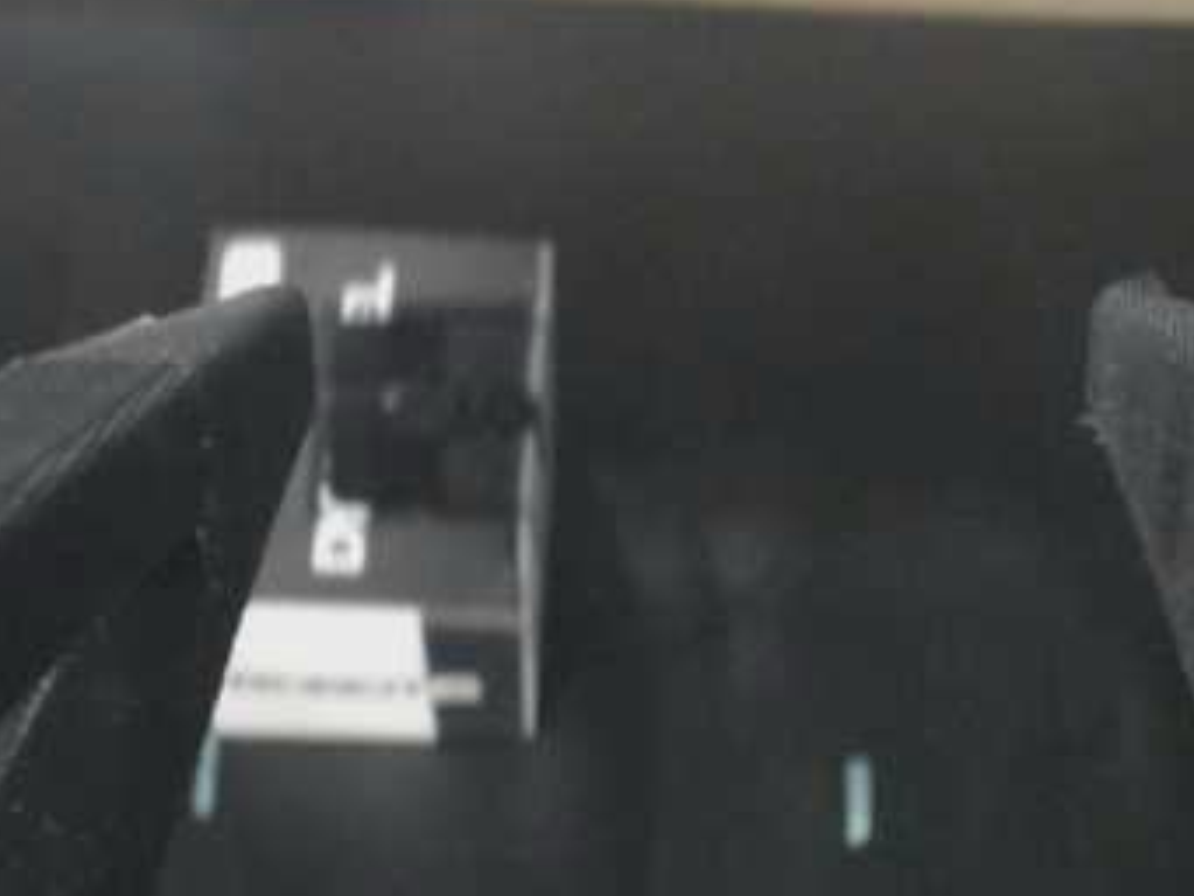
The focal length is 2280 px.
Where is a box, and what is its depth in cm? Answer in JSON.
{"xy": [393, 617], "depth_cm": 30.0}
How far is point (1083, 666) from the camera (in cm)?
36.0
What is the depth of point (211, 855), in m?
0.338
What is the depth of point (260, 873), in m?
0.337
